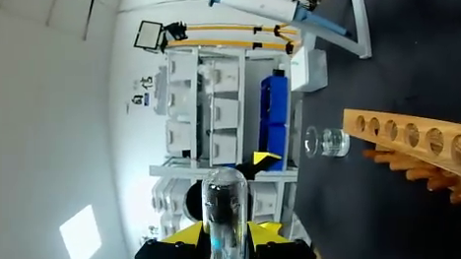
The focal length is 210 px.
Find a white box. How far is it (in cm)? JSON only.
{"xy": [226, 109], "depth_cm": 174.2}
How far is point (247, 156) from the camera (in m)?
2.425
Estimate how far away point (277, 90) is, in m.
1.680
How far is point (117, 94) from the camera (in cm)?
236.0
